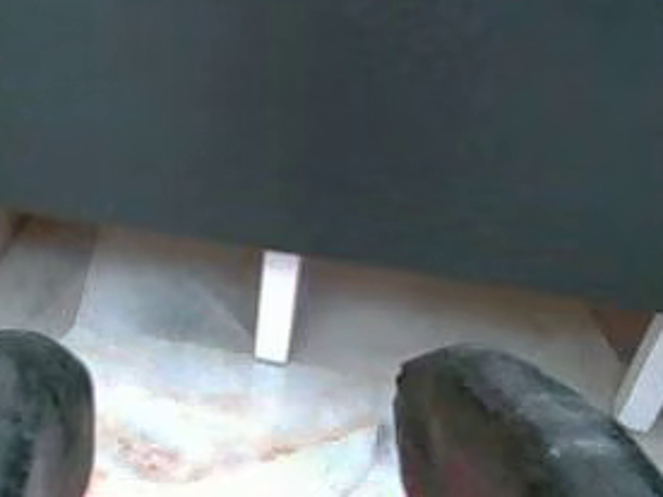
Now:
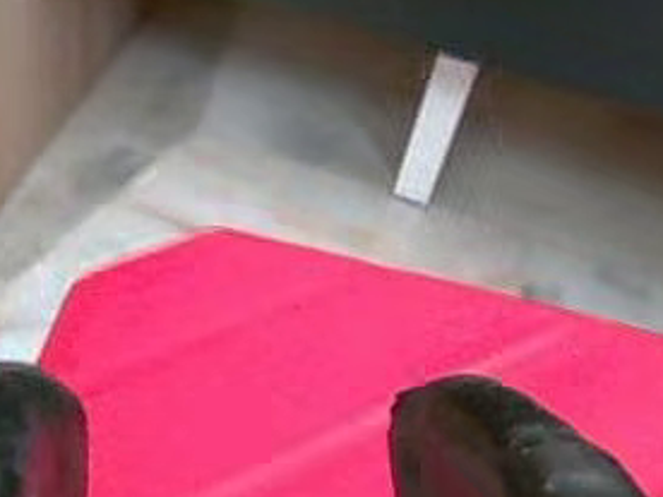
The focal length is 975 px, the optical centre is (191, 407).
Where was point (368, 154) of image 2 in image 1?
[230, 325]
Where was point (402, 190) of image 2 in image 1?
[261, 354]
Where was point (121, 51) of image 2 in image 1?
out of view
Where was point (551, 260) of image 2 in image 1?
hidden
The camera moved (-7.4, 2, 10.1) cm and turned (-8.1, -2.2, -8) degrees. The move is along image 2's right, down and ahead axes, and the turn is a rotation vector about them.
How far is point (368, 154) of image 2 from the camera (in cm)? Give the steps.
Same point in image 1: (230, 325)
Lens distortion: small
Corrected for the turn = (230, 325) rotated by (8.1, 2.2, 8) degrees = (290, 193)
Disparity in x = 290 − 368 = -78 px
Pixels from centre = 290 − 191 = 99 px
Depth = (focal length × move right − pixels from centre × move ahead) ÷ disparity = (975 × (-7.4) − 99 × 10.1) ÷ (-78) = (-7215 − 999.9) ÷ (-78) = -8214.9 ÷ (-78) = 105.3 cm
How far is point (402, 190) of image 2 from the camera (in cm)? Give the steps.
Same point in image 1: (261, 354)
Lens distortion: small
Corrected for the turn = (261, 354) rotated by (8.1, 2.2, 8) degrees = (317, 227)
Disparity in x = 317 − 402 = -85 px
Pixels from centre = 317 − 191 = 126 px
Depth = (focal length × move right − pixels from centre × move ahead) ÷ disparity = (975 × (-7.4) − 126 × 10.1) ÷ (-85) = (-7215 − 1272.6) ÷ (-85) = -8487.6 ÷ (-85) = 99.9 cm
